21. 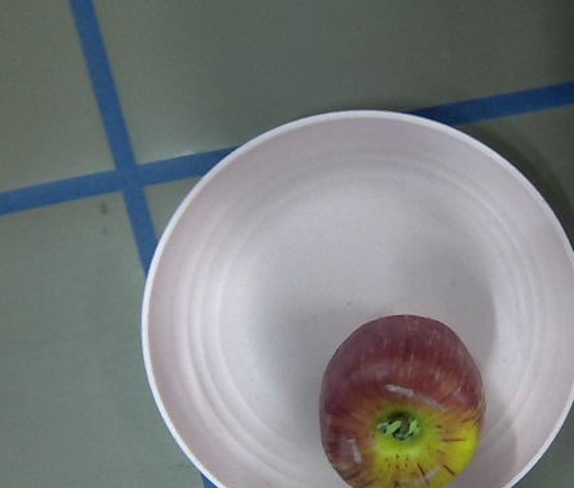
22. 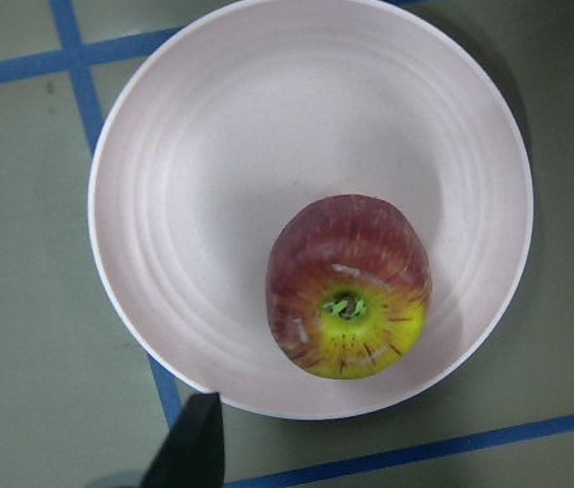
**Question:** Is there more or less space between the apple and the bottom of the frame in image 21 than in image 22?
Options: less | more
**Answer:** less

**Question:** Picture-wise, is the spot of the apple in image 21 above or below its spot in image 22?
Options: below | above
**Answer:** below

